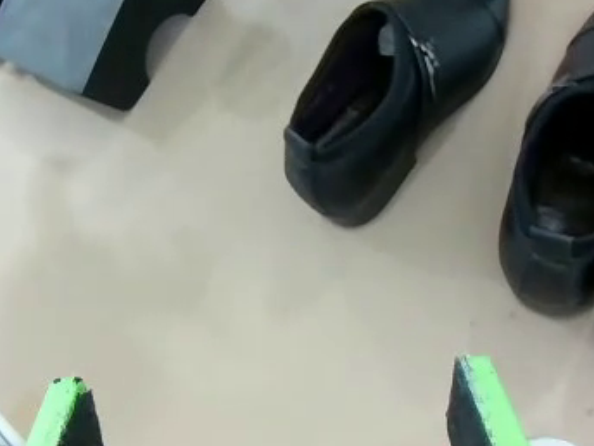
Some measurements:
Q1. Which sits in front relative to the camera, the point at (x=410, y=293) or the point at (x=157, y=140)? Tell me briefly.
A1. Should be the point at (x=410, y=293).

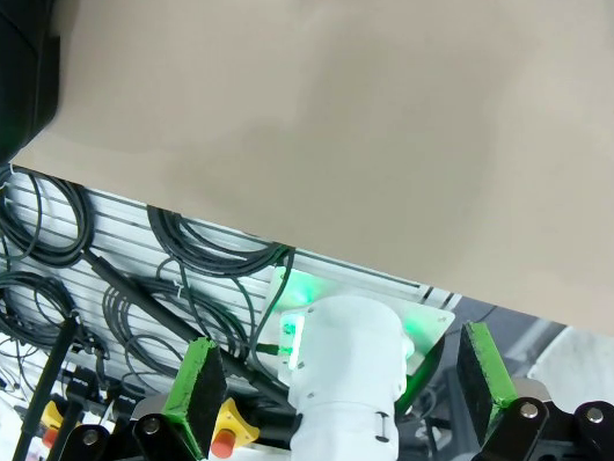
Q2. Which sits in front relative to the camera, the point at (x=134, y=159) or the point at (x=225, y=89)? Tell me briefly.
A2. Should be the point at (x=225, y=89).

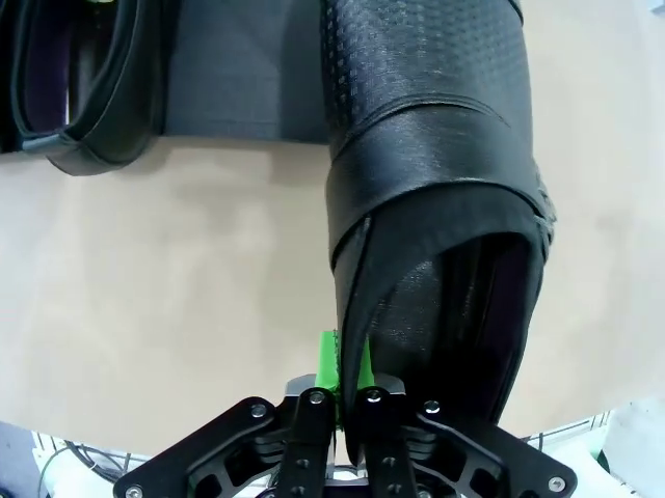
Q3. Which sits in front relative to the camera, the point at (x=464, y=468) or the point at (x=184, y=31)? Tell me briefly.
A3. Should be the point at (x=464, y=468).

